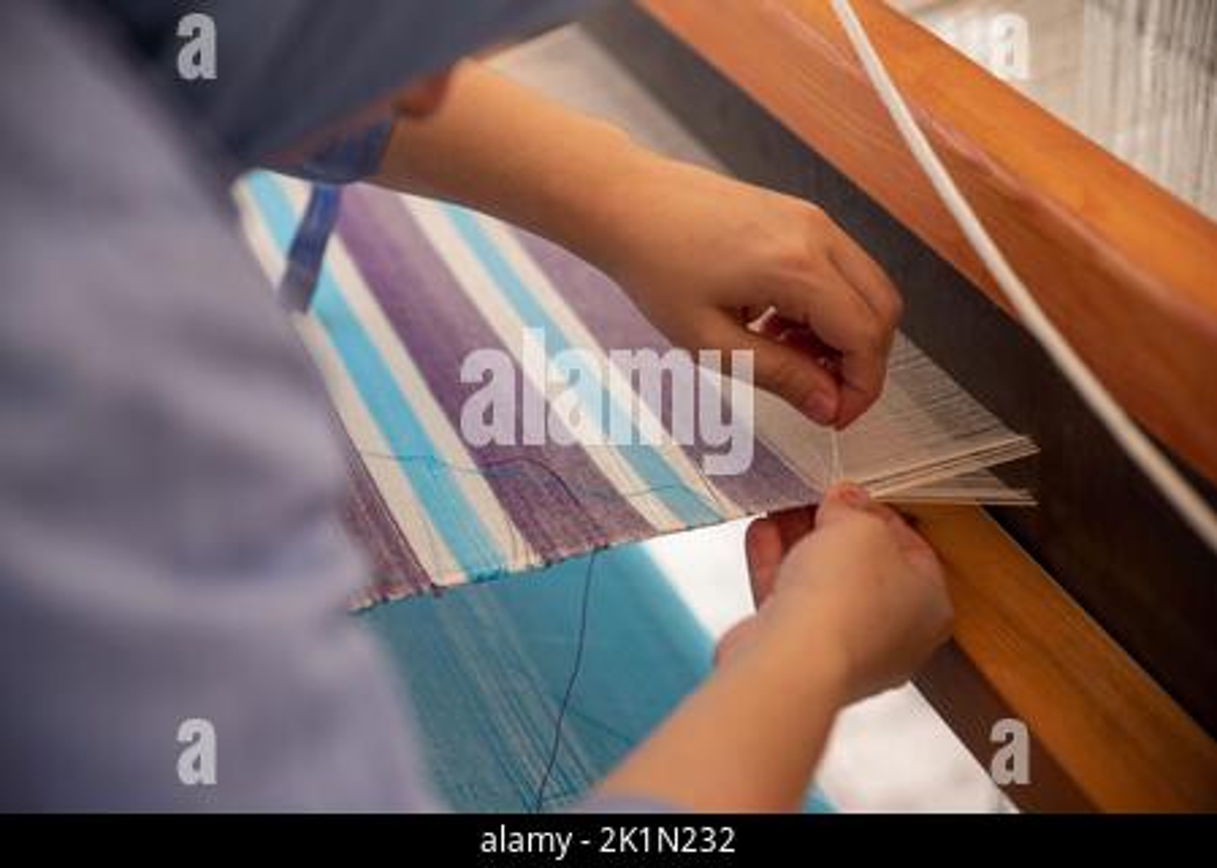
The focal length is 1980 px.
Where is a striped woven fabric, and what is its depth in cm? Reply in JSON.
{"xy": [424, 397], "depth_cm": 86.1}
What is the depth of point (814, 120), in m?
0.758
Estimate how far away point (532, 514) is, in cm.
77.7
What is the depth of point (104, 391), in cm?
50.2
